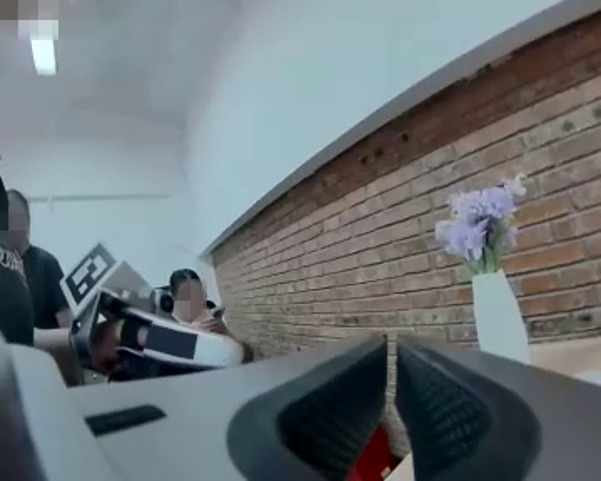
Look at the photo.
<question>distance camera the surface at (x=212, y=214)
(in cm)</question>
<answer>Approx. 209.6 cm</answer>
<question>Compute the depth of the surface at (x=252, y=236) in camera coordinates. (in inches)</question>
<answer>Approx. 70.6 in</answer>
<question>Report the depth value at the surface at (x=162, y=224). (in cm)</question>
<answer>Approx. 273.9 cm</answer>
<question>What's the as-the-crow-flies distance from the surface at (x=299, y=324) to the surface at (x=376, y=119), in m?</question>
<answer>Approx. 1.139 m</answer>
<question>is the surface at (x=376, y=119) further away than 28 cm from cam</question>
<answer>Yes</answer>
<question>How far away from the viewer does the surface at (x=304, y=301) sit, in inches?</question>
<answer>Approx. 52.8 in</answer>
